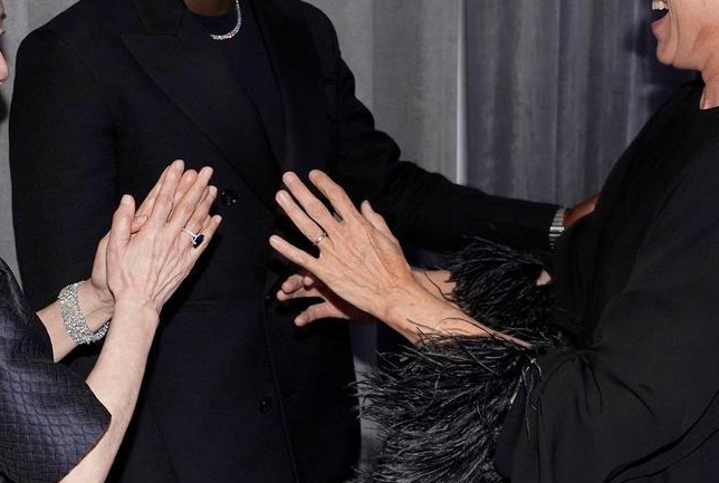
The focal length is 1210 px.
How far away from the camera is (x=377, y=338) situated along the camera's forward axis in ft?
8.48

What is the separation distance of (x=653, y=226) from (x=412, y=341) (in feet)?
1.17

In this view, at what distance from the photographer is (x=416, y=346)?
5.21ft

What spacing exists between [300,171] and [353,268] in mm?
357

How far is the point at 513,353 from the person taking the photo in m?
1.51

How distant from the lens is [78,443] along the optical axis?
4.22 ft

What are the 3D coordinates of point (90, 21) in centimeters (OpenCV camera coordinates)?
(-40, -33, 179)

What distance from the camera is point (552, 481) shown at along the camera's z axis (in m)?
1.39

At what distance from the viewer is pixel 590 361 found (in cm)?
140

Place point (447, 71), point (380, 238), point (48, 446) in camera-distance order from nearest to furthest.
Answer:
1. point (48, 446)
2. point (380, 238)
3. point (447, 71)

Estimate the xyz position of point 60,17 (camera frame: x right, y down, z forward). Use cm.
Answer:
(-45, -34, 180)

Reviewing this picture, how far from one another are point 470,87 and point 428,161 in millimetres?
205

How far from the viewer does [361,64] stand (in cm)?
245

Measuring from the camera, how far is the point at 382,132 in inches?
89.5

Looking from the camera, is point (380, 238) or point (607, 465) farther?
point (380, 238)

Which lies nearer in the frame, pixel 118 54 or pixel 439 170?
pixel 118 54

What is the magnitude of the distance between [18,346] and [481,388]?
22.3 inches

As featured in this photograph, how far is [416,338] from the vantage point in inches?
62.5

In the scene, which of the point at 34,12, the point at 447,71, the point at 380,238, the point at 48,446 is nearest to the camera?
the point at 48,446

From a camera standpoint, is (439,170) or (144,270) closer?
(144,270)

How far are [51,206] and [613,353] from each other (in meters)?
0.81

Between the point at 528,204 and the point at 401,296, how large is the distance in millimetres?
580

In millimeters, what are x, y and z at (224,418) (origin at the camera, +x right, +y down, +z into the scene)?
(-210, 276, 1884)
